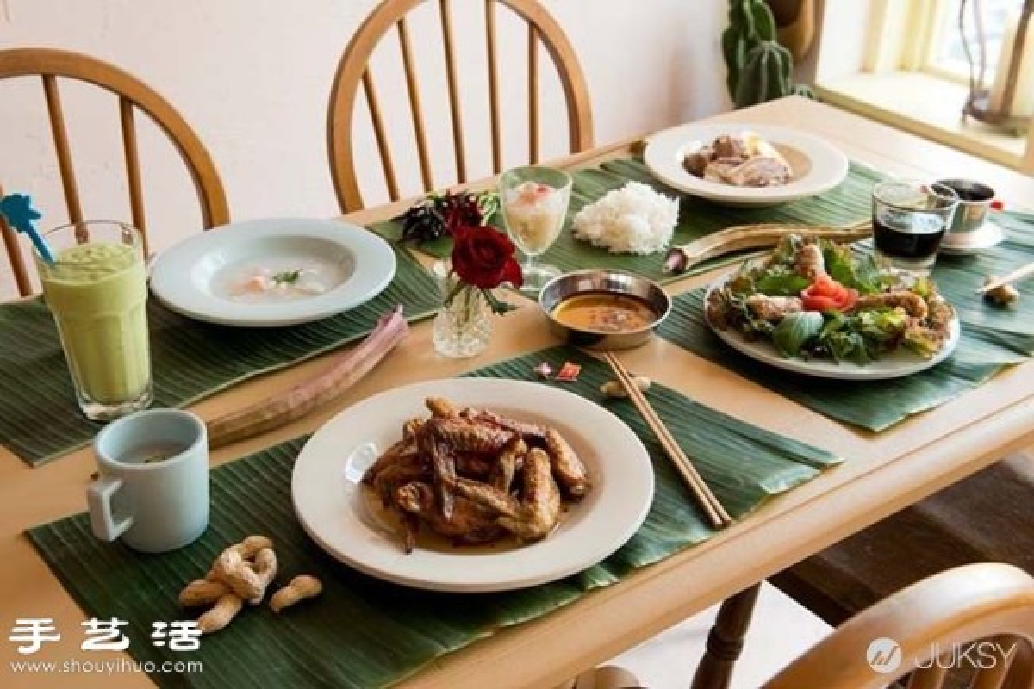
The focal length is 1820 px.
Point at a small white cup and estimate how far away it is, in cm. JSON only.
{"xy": [150, 481], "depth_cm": 124.7}
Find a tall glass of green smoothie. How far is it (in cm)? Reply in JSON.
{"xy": [100, 314], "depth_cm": 138.7}
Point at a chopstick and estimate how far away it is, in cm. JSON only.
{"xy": [671, 446], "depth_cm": 139.2}
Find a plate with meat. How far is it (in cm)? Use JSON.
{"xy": [471, 486], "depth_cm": 128.4}
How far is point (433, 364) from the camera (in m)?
1.520
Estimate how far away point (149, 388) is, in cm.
145.3
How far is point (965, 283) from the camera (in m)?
1.682
